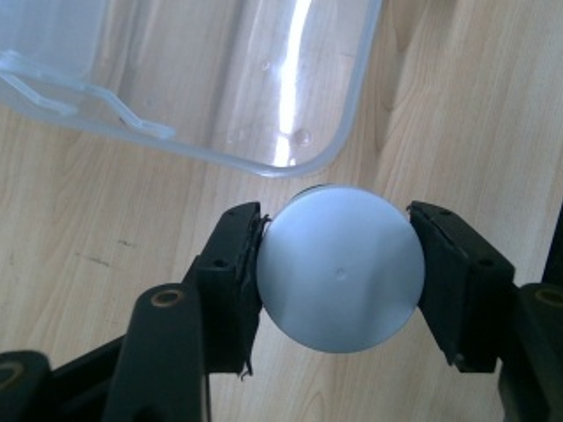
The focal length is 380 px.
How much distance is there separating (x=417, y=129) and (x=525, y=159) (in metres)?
0.074

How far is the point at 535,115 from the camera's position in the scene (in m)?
0.248

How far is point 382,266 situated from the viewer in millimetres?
87

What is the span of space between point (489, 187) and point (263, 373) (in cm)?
20.6

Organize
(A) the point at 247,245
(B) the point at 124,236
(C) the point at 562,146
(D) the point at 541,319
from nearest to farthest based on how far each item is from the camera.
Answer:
1. (D) the point at 541,319
2. (A) the point at 247,245
3. (C) the point at 562,146
4. (B) the point at 124,236

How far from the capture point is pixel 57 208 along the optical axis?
0.983 ft

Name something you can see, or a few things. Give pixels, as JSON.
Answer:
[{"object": "clear plastic box", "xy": [187, 80]}]

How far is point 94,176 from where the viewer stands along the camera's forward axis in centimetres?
29.4

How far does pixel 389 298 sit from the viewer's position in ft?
0.287

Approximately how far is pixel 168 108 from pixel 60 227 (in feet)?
0.410

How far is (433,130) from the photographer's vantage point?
0.257 m

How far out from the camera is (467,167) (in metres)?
0.254

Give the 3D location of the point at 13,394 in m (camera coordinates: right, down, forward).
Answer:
(-0.035, 0.024, 0.051)

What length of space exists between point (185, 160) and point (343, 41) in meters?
0.141

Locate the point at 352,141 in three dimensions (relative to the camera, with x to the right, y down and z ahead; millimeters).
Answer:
(50, -49, 265)

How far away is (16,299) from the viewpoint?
12.05 inches

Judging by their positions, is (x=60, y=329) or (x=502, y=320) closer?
(x=502, y=320)

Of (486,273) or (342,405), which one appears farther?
(342,405)
